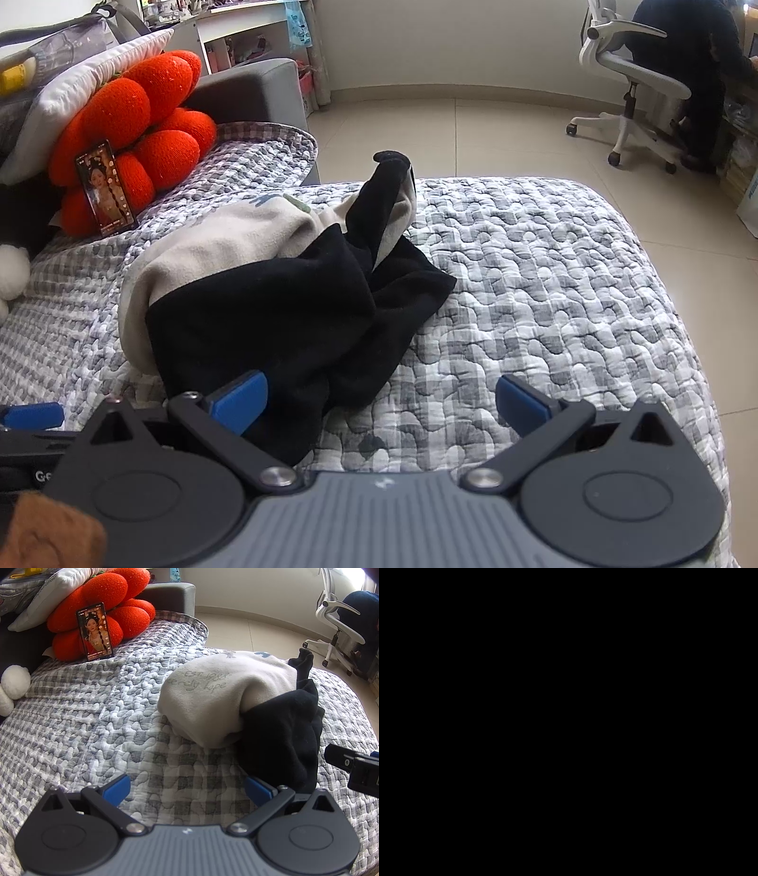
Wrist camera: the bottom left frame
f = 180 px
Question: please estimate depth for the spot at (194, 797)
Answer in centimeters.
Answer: about 19.3 cm

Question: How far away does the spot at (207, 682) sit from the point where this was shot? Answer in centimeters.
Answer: about 18.1 cm

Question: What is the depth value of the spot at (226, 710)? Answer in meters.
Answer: about 0.159 m

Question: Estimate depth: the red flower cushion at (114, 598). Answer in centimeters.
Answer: about 33.7 cm

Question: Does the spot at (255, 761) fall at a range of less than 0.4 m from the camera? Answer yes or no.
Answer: yes

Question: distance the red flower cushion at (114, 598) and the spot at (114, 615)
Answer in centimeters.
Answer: about 6.8 cm

